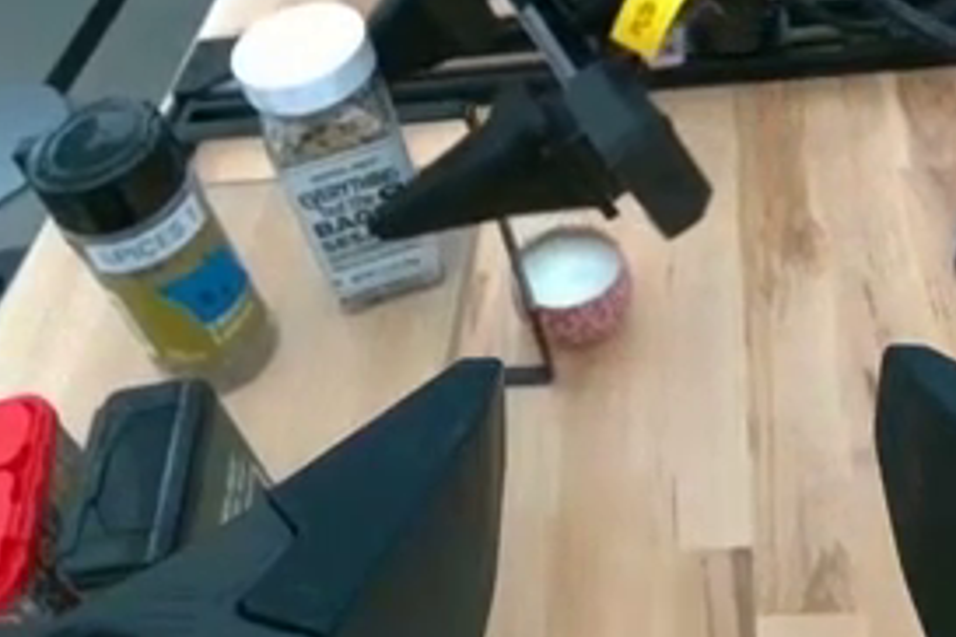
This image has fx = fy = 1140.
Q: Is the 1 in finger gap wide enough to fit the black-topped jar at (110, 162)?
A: no
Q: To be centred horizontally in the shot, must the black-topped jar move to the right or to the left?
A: right
